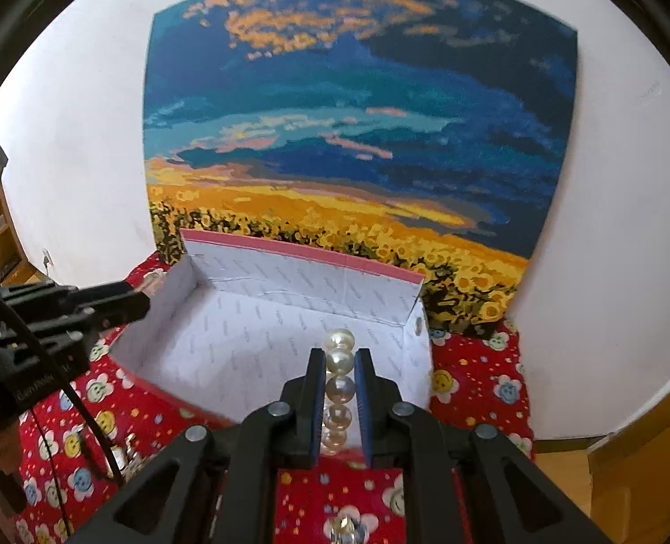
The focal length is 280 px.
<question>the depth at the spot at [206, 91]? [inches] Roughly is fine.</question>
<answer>9 inches</answer>
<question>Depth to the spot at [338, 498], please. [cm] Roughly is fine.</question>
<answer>16 centimeters</answer>
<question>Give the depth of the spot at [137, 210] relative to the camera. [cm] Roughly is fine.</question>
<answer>41 centimeters</answer>
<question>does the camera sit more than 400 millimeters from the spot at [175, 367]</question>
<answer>nope</answer>
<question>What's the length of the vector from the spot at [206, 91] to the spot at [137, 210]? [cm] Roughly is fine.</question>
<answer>30 centimeters</answer>
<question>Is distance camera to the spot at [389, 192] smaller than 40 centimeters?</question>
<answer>yep</answer>
